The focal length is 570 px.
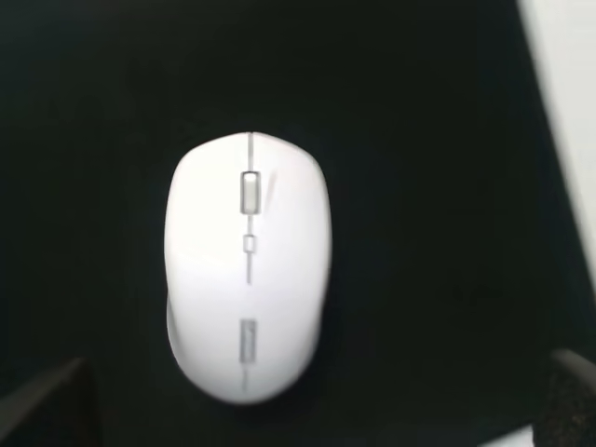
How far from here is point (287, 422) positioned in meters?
0.249

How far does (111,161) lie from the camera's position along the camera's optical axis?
8.84 inches

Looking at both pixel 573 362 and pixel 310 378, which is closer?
pixel 573 362

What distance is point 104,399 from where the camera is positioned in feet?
0.772

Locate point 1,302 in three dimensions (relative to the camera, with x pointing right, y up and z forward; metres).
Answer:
(-0.117, -0.031, 0.225)

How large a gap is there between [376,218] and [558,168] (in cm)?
8.5

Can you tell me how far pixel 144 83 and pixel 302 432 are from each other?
162 millimetres

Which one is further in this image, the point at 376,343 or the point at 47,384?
the point at 376,343

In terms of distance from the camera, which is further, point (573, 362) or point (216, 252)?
point (216, 252)

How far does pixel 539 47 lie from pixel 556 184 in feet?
0.196

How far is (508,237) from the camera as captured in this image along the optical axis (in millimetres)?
253

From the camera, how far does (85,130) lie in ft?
0.728

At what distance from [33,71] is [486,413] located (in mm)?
241

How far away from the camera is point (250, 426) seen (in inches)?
9.72

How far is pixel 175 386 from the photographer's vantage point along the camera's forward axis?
23.9 centimetres

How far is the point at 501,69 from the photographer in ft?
0.797

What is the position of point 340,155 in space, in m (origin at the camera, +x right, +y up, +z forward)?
(0.017, 0.029, 0.237)

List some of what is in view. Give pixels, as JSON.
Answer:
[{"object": "mouse", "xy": [248, 269]}]
